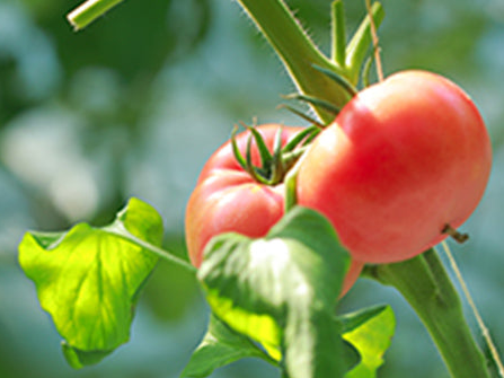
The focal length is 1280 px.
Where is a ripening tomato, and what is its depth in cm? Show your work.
Location: (398, 167)
Edge pixels: (335, 226), (468, 97)
Size in pixels = sqrt((468 - 335)**2 + (226 - 97)**2) = 185 px
True size ~ 7.1 cm
Distance from the camera = focal length * true size / size in pixels = 1280 * 7.1 / 185 = 49.1 cm
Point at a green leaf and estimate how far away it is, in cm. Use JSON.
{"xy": [285, 299], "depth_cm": 42.9}
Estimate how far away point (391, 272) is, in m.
0.54
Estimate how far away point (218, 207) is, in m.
0.53
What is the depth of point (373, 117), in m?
0.49
